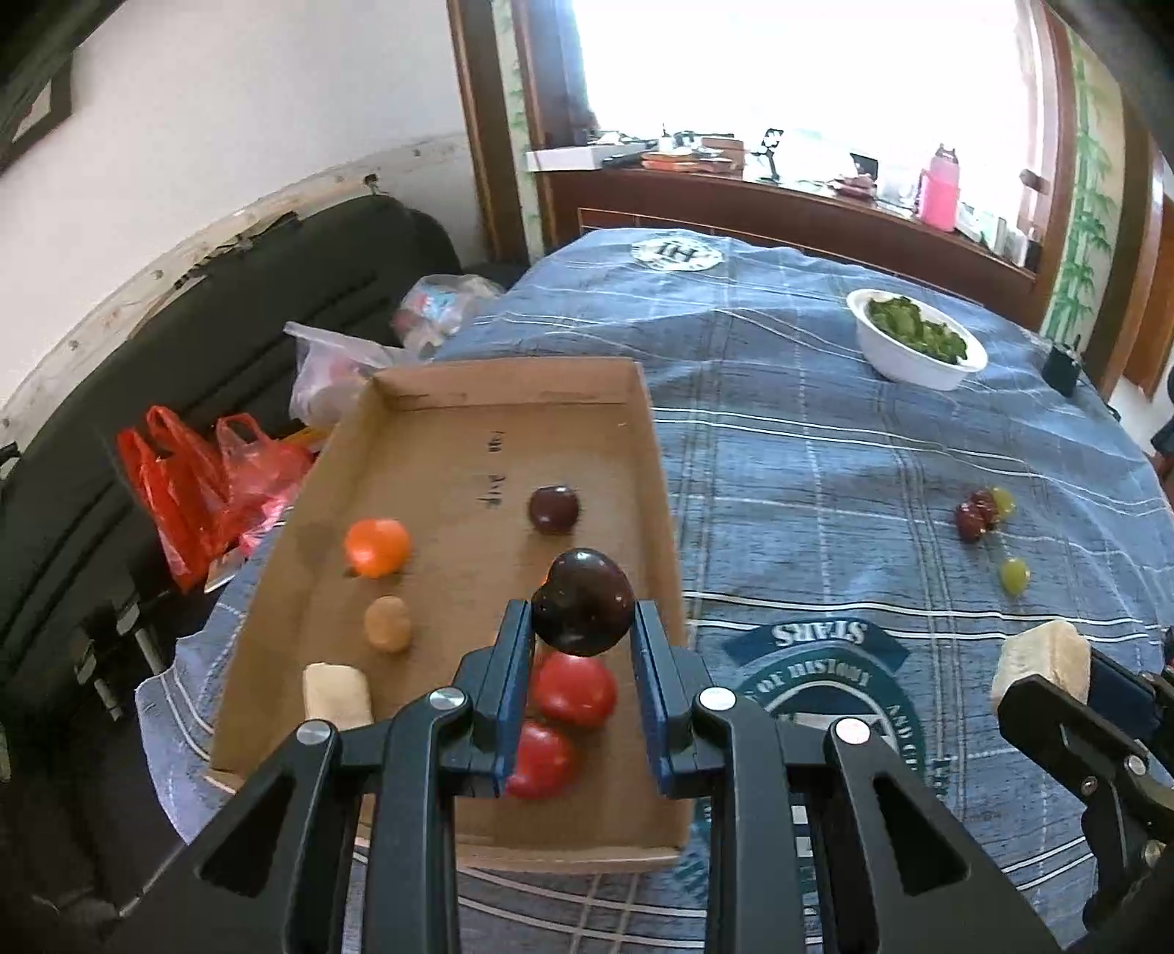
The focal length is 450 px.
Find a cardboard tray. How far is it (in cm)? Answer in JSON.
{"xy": [442, 448], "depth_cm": 30.3}
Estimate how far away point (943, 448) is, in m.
0.275
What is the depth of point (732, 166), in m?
0.754
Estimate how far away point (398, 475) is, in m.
0.287
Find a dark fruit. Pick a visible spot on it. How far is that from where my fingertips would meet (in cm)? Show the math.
Where the fingertips would meet: at (581, 614), depth ≈ 13.1 cm
Dark fruit: at (585, 604), depth ≈ 10.9 cm
Ahead = object depth - fingertip depth = 10.9 - 13.1 = -2.2 cm
Right of the fingertips ≈ 0.1 cm
Down from the fingertips ≈ -0.8 cm
Distance = √(ahead² + right² + down²) = √((-2.2)² + 0.1² + (-0.8)²) = 2.3 cm
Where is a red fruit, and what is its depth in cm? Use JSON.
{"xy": [544, 766], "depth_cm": 14.6}
